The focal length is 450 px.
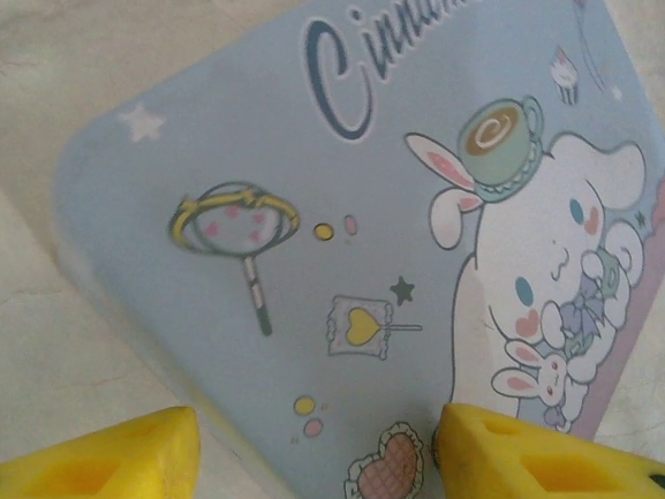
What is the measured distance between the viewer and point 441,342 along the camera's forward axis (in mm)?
102

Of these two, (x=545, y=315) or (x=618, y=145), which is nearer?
(x=545, y=315)

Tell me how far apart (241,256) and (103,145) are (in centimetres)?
3.0

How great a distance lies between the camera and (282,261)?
0.283 ft

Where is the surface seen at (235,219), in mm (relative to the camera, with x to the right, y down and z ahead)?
(-18, -5, 83)

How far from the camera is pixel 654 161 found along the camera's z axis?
15.5 centimetres

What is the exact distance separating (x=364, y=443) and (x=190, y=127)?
0.229 ft

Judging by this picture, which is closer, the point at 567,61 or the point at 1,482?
the point at 1,482

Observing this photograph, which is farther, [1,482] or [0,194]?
[0,194]

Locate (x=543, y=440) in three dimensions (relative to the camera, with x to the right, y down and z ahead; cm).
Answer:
(3.4, 3.1, 7.4)

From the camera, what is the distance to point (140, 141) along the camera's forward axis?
0.253ft

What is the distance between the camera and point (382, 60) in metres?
0.102

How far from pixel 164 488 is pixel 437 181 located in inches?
3.25

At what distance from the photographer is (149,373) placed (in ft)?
0.421

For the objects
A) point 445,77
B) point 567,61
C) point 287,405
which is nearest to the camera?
point 287,405

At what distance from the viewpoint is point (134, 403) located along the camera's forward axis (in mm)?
125

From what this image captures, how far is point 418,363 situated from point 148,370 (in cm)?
7.9

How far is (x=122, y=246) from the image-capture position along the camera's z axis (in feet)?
0.242

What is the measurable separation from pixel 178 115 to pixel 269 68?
0.068 feet

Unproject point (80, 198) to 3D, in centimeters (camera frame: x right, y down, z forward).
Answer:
(-4.1, -0.8, 7.2)

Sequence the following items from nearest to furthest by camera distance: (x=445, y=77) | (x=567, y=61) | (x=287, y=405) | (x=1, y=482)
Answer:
(x=1, y=482) < (x=287, y=405) < (x=445, y=77) < (x=567, y=61)

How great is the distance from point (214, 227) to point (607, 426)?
0.888 feet

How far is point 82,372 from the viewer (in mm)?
119
